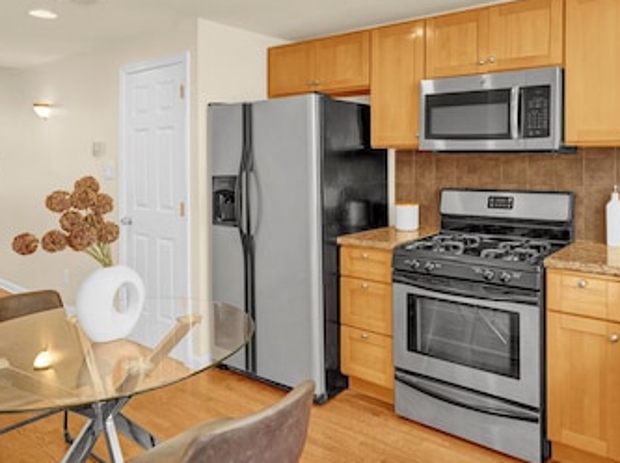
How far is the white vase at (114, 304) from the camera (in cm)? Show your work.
Edge pixels: (110, 265), (110, 341)
True size ≈ 27.1 cm
Apparent size = 341 − 265 = 76 px
Focal length ≈ 520 px
Depth = focal length × true size ÷ apparent size = 520 × 27.1 ÷ 76 = 185.4 cm
